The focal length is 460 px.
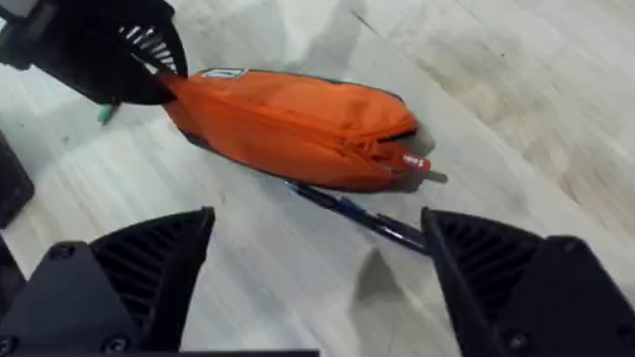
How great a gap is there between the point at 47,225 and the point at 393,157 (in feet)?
1.347

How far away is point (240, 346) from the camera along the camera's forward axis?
41.9cm

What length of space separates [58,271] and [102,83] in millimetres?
225

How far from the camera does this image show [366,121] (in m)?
0.331

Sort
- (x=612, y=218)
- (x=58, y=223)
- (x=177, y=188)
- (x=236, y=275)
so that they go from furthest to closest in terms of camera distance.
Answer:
(x=58, y=223) → (x=177, y=188) → (x=236, y=275) → (x=612, y=218)

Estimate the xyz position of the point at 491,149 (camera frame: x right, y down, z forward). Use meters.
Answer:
(0.140, -0.023, 0.372)

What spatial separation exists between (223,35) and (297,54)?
89 mm

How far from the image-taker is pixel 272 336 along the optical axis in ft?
1.347

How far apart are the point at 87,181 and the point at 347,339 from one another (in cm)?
33.1

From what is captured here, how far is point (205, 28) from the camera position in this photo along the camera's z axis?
1.583ft

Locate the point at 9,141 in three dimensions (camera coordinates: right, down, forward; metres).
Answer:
(-0.374, -0.044, 0.556)

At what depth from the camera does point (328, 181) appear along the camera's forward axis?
0.363 metres

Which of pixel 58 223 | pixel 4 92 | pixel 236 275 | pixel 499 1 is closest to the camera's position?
pixel 499 1

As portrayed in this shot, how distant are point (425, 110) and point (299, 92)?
0.116 m

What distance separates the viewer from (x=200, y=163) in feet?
1.513

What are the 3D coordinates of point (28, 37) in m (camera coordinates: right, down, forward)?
(-0.175, -0.086, 0.278)

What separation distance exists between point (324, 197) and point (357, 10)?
0.177m

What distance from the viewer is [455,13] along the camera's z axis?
15.68 inches

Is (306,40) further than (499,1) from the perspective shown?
Yes

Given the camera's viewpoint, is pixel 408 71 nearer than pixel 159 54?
No

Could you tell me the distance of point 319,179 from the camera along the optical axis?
0.365m

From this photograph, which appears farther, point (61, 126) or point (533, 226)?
point (61, 126)

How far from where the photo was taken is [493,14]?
388 millimetres
